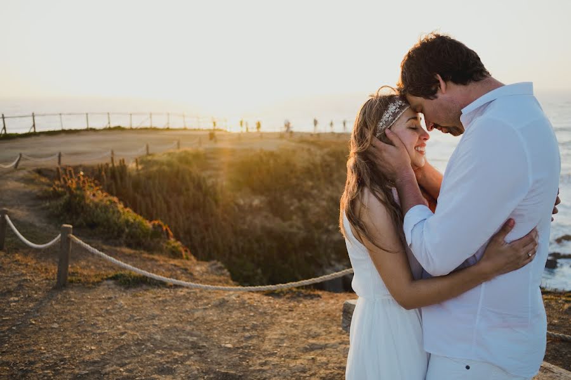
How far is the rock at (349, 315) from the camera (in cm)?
558.6
